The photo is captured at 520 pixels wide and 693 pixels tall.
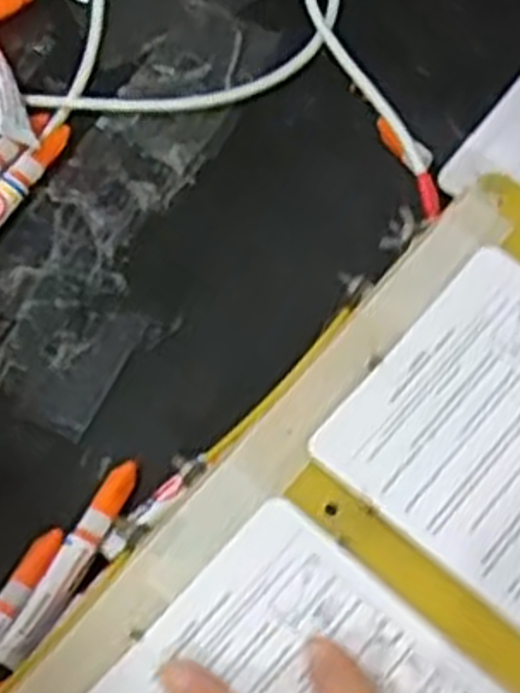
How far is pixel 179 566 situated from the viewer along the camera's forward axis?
41.1 cm

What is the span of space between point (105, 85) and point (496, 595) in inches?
11.83

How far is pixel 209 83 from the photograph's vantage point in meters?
0.548

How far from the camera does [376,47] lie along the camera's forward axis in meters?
0.538

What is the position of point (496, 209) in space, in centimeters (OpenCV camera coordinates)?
(9.6, -5.5, 45.8)

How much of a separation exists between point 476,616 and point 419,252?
0.467ft

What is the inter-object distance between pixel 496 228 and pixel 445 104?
101 millimetres

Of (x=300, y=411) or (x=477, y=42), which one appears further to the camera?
(x=477, y=42)

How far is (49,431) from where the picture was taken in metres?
0.476

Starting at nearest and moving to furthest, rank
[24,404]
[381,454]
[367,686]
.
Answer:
[367,686] < [381,454] < [24,404]

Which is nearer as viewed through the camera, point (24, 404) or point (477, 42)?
point (24, 404)

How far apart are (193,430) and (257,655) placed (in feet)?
0.342

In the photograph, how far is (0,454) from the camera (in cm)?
47.3

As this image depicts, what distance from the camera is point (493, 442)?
42.0 cm

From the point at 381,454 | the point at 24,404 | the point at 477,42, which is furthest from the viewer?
the point at 477,42

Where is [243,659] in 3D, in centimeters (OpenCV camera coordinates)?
(-0.5, 10.6, 39.7)

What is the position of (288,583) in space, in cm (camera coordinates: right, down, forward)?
(1.0, 8.2, 40.6)

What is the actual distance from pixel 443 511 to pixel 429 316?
0.249ft

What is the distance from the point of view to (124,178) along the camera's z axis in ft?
1.723

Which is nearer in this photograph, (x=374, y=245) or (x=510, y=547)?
(x=510, y=547)

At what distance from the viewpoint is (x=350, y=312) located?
459mm

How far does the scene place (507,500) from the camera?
0.411 meters

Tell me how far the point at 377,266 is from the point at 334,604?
0.148 metres
